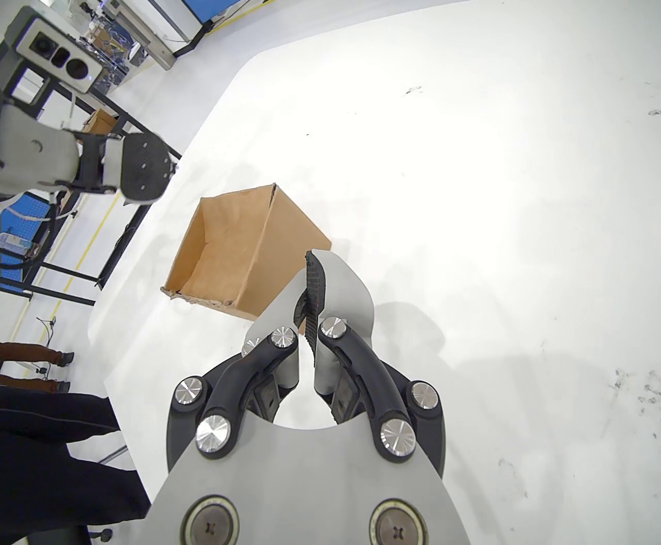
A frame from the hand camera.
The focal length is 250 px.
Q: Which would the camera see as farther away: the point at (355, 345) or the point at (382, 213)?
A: point at (382, 213)
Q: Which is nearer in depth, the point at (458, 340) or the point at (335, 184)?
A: point at (458, 340)
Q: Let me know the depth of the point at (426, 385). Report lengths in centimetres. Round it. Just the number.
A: 7
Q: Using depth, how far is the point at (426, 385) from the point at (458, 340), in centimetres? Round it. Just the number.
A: 8
